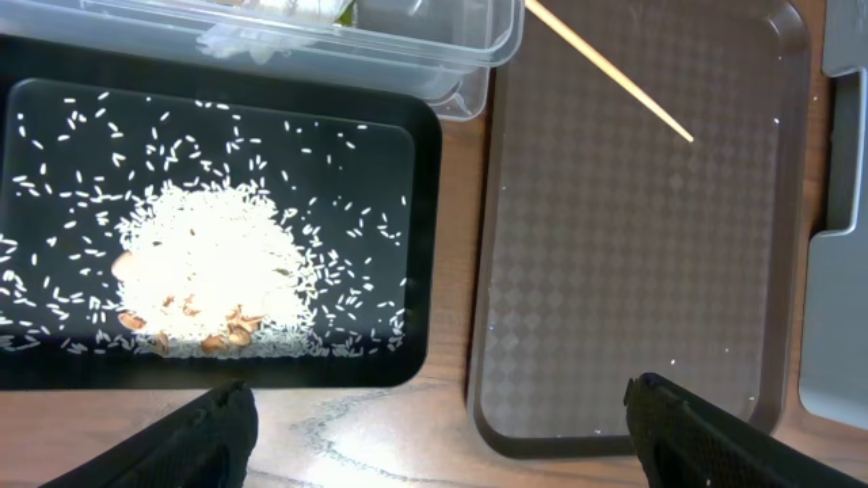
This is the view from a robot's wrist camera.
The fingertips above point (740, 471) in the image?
Yes.
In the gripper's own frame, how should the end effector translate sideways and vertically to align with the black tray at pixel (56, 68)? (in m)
The gripper should go 0.225 m left and 0.053 m up.
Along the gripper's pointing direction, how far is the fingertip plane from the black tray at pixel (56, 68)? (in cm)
Around 20.6 cm forward.
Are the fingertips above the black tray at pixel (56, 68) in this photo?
No.
